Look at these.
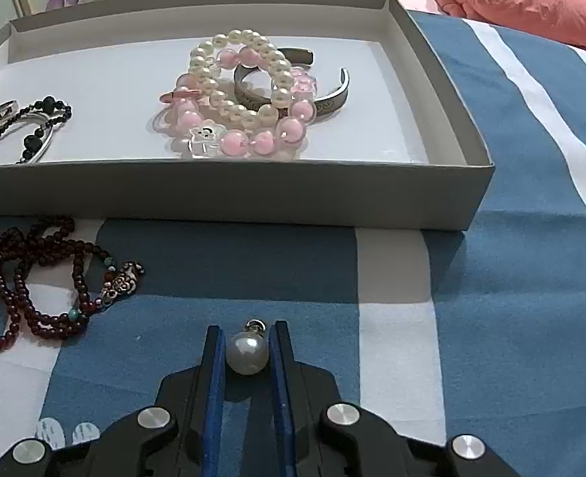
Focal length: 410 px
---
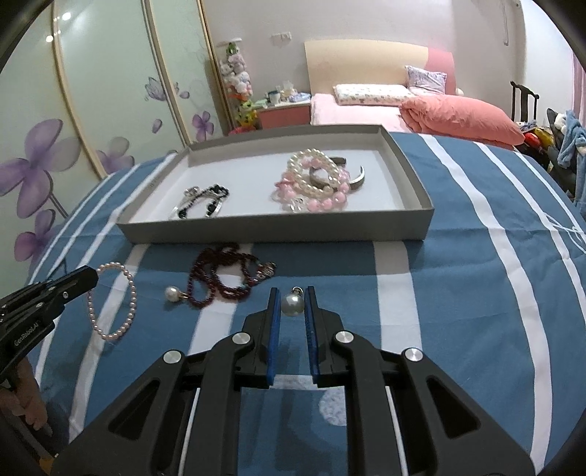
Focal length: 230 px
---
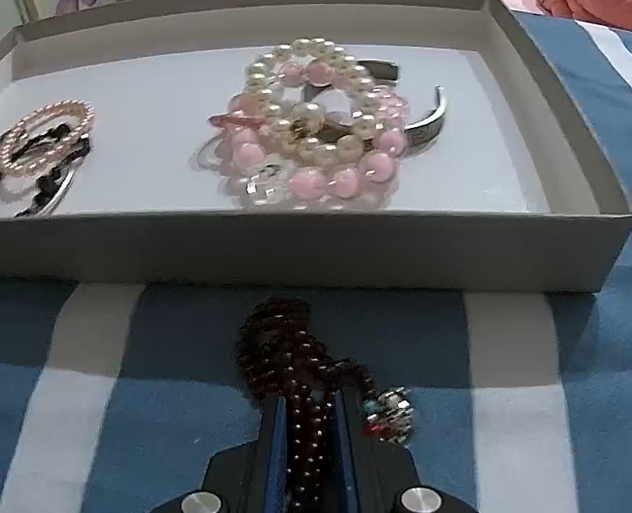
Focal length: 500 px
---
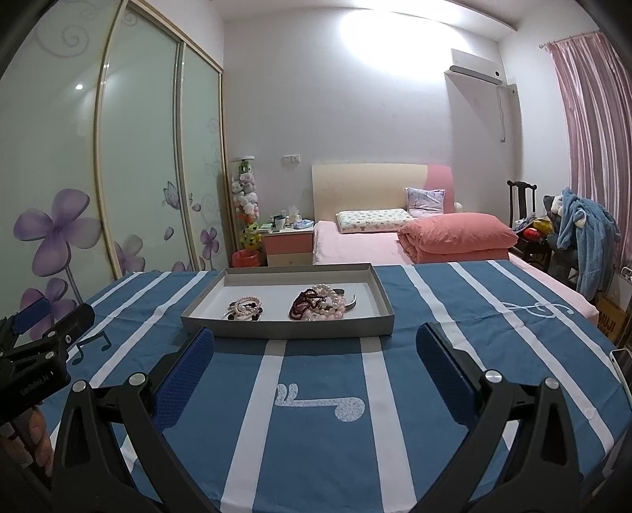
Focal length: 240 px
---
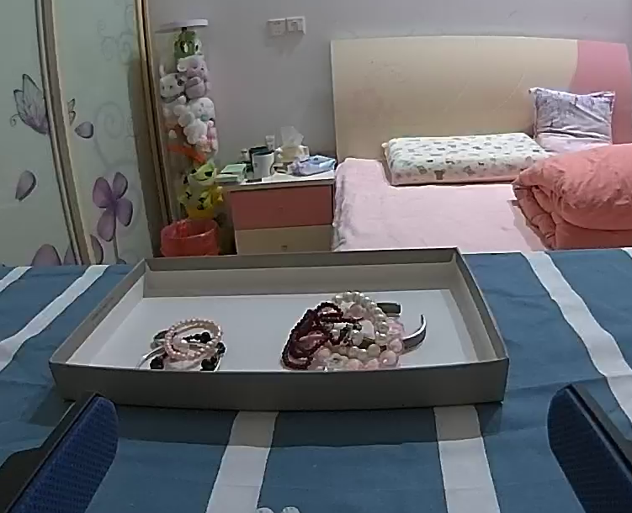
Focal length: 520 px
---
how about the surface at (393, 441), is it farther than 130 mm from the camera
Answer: Yes
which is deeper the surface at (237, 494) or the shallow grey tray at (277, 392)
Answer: The shallow grey tray at (277, 392)
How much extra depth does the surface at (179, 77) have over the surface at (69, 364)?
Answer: 1805 mm
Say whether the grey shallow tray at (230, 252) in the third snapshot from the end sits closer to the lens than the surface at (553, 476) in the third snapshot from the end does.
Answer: No
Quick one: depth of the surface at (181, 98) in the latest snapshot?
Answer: 2187 mm
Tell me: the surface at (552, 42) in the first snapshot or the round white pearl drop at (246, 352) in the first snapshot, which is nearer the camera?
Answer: The round white pearl drop at (246, 352) in the first snapshot
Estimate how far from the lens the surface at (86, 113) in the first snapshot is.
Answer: 209 mm
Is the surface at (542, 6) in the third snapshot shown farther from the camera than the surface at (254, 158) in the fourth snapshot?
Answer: No
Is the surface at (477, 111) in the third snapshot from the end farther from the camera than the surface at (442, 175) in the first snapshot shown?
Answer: Yes
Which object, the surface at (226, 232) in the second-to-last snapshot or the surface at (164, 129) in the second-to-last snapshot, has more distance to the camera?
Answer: The surface at (226, 232) in the second-to-last snapshot
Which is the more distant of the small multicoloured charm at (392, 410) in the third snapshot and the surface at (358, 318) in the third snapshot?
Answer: The surface at (358, 318) in the third snapshot
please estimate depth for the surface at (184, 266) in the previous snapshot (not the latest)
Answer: 1573 mm
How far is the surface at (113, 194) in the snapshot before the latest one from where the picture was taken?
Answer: 860 mm
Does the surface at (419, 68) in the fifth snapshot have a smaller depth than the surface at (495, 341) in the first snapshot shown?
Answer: No
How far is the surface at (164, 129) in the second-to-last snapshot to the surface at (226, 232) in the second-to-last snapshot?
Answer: 1254 mm
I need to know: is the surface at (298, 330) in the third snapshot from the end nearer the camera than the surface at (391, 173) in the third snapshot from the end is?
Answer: Yes
